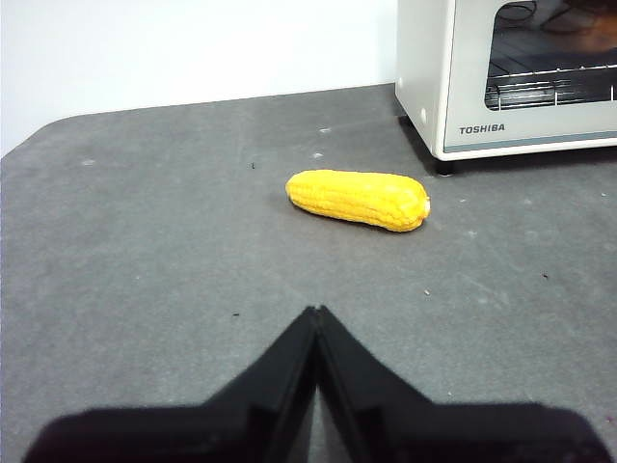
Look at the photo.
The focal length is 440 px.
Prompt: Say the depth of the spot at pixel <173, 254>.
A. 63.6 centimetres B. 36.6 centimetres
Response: B

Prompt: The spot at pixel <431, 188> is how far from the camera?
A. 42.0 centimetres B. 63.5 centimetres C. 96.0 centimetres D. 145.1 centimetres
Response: A

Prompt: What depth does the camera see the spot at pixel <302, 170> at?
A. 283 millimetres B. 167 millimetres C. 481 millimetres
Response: C

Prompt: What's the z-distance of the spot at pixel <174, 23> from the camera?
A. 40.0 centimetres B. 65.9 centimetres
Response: B

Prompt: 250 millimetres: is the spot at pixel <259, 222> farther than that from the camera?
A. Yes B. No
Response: A

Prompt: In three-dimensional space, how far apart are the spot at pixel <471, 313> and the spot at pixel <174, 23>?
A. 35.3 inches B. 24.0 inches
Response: B

